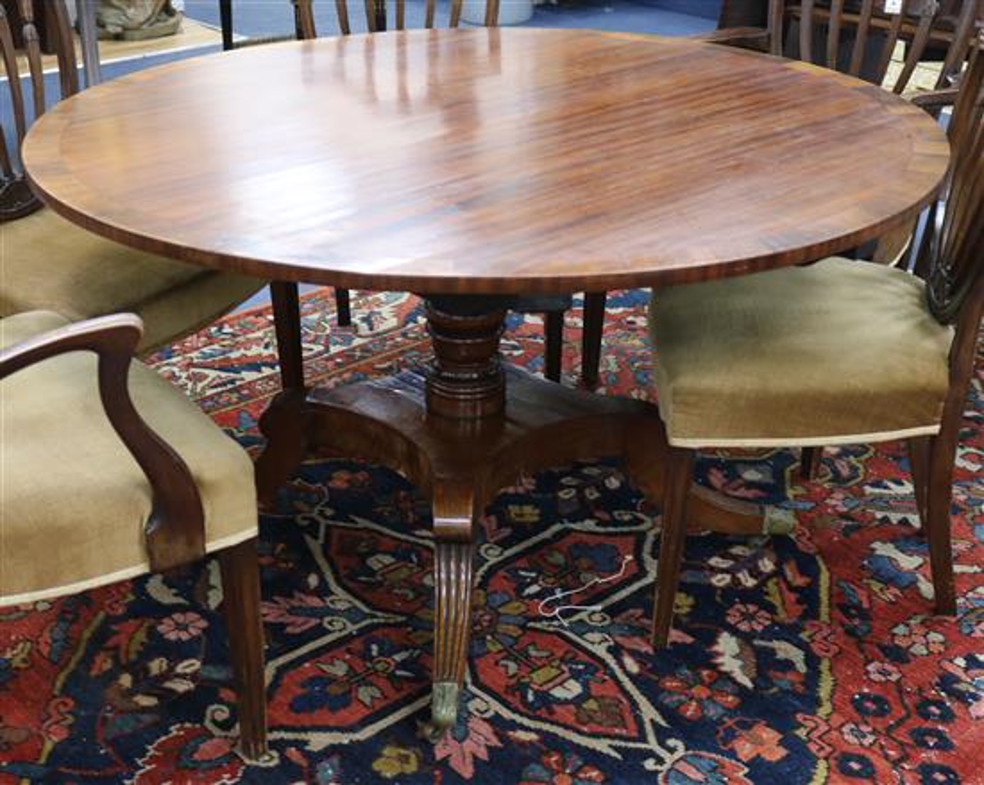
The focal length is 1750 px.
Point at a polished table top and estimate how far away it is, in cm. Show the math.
Location: (491, 158)
Edges: (25, 158), (941, 165)
Apparent span = sqrt((941 - 25)^2 + (165 - 158)^2) = 916 px
Actual span ≈ 127.4 cm
Distance from the camera = focal length * actual span / apparent span = 1750 * 127.4 / 916 = 243.4 cm
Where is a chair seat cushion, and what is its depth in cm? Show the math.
Location: (800, 358)
Edges: (657, 362), (947, 351)
Apparent span = sqrt((947 - 657)^2 + (362 - 351)^2) = 290 px
Actual span ≈ 41.7 cm
Distance from the camera = focal length * actual span / apparent span = 1750 * 41.7 / 290 = 251.6 cm
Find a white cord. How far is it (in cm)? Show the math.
Location: (576, 590)
Edges: (541, 614), (630, 560)
Apparent span = sqrt((630 - 541)^2 + (614 - 560)^2) = 104 px
Actual span ≈ 16.2 cm
Distance from the camera = focal length * actual span / apparent span = 1750 * 16.2 / 104 = 272.6 cm
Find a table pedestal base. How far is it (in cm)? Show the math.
Location: (476, 469)
Edges: (262, 458), (766, 512)
Apparent span = sqrt((766 - 262)^2 + (512 - 458)^2) = 507 px
Actual span ≈ 81.9 cm
Distance from the camera = focal length * actual span / apparent span = 1750 * 81.9 / 507 = 282.7 cm
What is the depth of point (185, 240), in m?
2.183
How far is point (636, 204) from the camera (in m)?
2.300
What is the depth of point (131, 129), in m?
2.544
